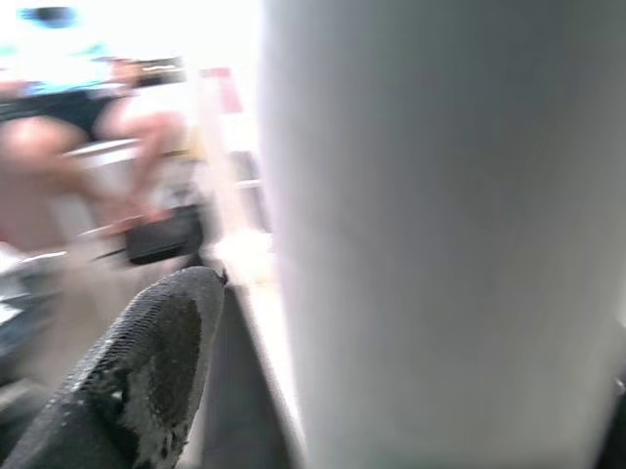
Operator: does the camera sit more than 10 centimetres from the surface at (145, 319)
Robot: No.
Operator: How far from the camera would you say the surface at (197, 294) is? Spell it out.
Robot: Seven centimetres.
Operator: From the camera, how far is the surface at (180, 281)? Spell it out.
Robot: Seven centimetres.
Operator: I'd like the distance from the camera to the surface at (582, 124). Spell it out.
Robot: Six centimetres.
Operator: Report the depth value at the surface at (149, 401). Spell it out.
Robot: Six centimetres.
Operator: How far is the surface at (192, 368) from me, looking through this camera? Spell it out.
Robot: Seven centimetres.
